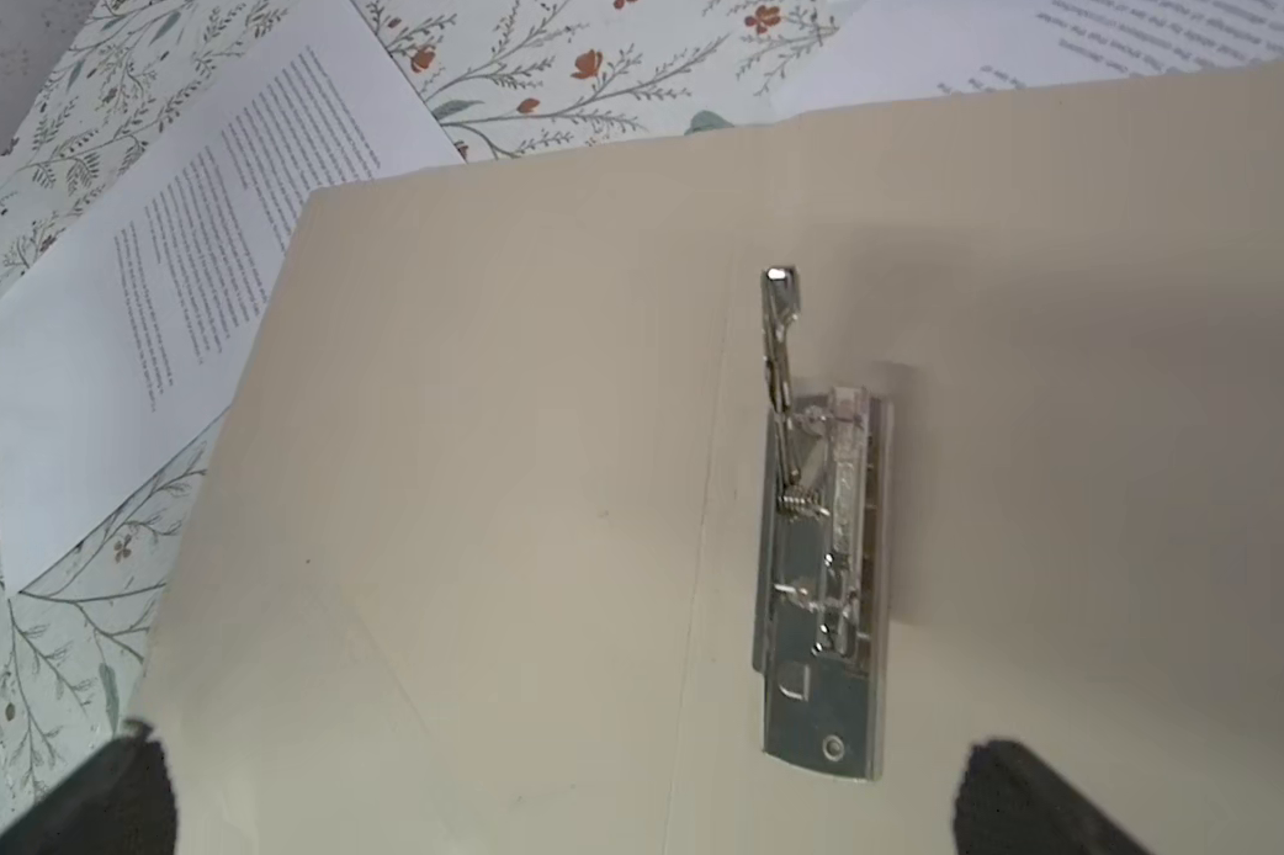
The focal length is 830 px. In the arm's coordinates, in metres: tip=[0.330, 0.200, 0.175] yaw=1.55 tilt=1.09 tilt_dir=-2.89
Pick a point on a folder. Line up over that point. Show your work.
Folder: at (1188, 495)
Spot straight below the gripper: (837, 830)
Offset right in the image ≈ 0.101 m
Offset up in the image ≈ 0.067 m
Image right, in the arm's axes = (cos(yaw), sin(yaw)) = (cos(1.55), sin(1.55)) = (0.021, 1.000)
Image up, in the arm's axes = (-sin(yaw), cos(yaw)) = (-1.000, 0.021)
Move = offset right × image right + offset up × image up = 0.101 × (0.021, 1.000) + 0.067 × (-1.000, 0.021) = (-0.065, 0.102) m
Target = tip + move = (0.330, 0.200) + (-0.065, 0.102) = (0.265, 0.302) m
Distance to move = √((-0.065)² + 0.102²) = 0.121 m
Lined up already (within 0.02 m)? 0.121 ≥ 0.02, so no
